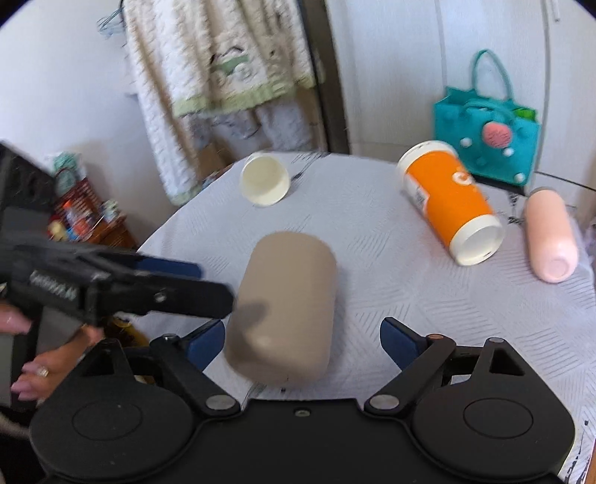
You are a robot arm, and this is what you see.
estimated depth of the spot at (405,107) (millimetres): 754
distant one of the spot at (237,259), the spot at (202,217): spot at (202,217)
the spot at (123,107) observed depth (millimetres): 1024
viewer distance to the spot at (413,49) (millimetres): 599
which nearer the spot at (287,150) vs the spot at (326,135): spot at (326,135)
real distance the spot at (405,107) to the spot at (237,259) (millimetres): 775
